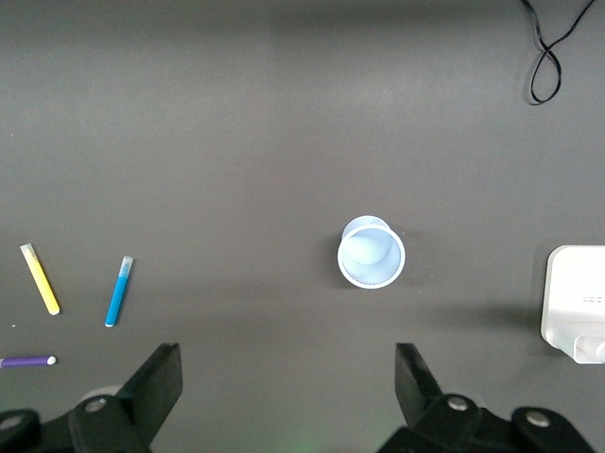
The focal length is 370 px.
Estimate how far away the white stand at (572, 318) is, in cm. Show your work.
True size ≈ 16.7 cm
Edges: (572, 245), (572, 360)
Size in pixels = 360 - 245 = 115 px
Distance from the camera = focal length × true size / size in pixels = 370 × 16.7 / 115 = 53.7 cm
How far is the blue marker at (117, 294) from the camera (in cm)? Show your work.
True size ≈ 13.1 cm
Edges: (108, 327), (128, 257)
Size in pixels = √((128 - 108)² + (327 - 257)²) = 73 px
Distance from the camera = focal length × true size / size in pixels = 370 × 13.1 / 73 = 66.4 cm
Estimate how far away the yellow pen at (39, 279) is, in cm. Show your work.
True size ≈ 13.2 cm
Edges: (24, 244), (55, 313)
Size in pixels = √((55 - 24)² + (313 - 244)²) = 76 px
Distance from the camera = focal length × true size / size in pixels = 370 × 13.2 / 76 = 64.3 cm
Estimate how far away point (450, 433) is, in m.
0.09
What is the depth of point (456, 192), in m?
0.56
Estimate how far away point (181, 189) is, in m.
0.60
